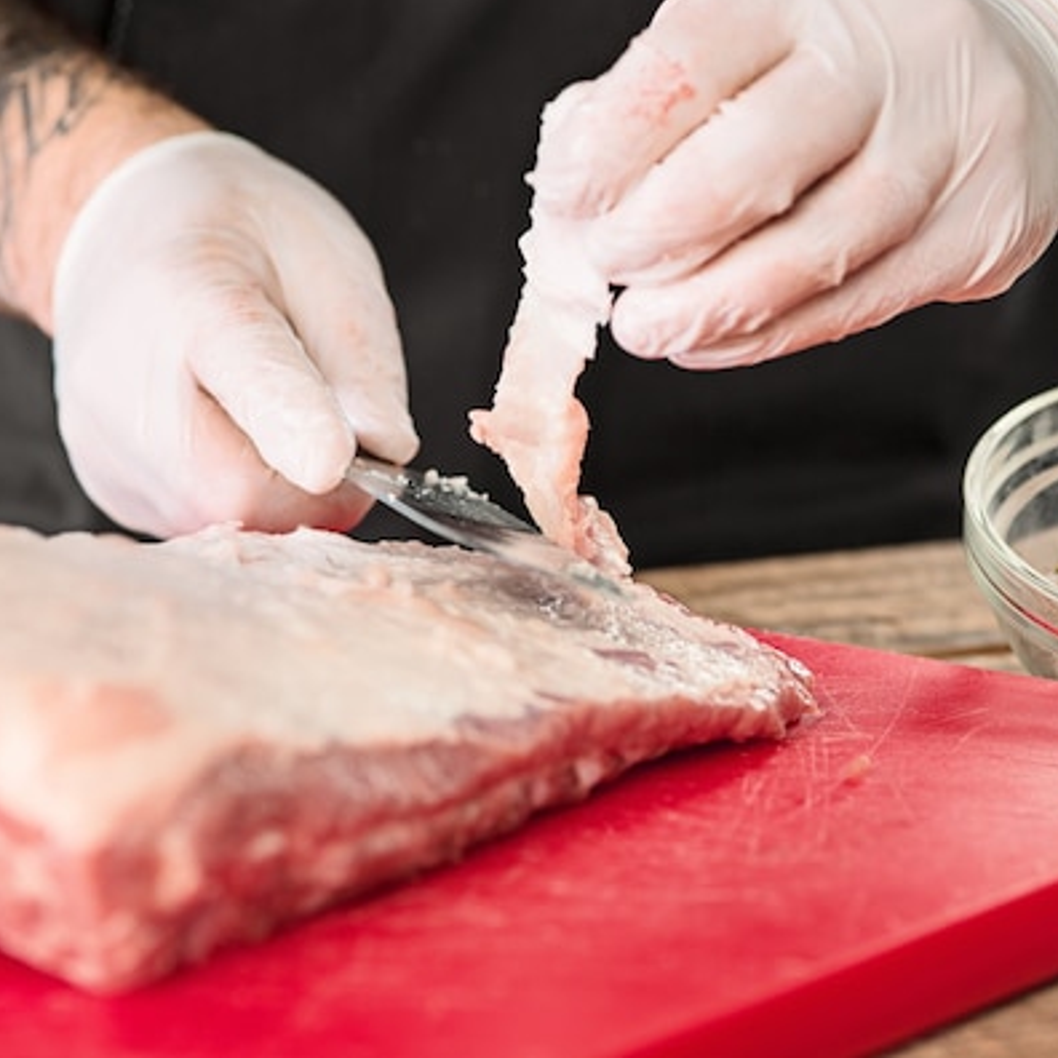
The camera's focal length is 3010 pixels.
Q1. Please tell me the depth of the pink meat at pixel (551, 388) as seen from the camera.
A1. Approximately 73.7 cm.

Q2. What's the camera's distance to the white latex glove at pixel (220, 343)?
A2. Approximately 77.8 cm.

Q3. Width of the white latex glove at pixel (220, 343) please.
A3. Approximately 9.1 cm.

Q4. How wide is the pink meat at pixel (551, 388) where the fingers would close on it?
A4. Approximately 2.6 cm.

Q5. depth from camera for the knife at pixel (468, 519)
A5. Approximately 75.0 cm.

